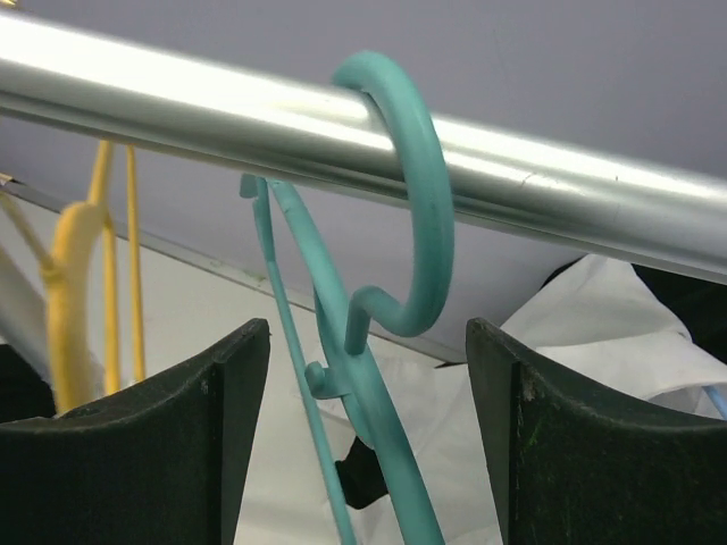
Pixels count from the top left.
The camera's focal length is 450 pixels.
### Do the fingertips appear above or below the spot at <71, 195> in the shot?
In the shot, the fingertips are below the spot at <71, 195>.

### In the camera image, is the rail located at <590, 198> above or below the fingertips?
In the camera image, the rail located at <590, 198> is above the fingertips.

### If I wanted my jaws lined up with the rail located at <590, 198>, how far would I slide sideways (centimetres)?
Roughly 4.1cm right.

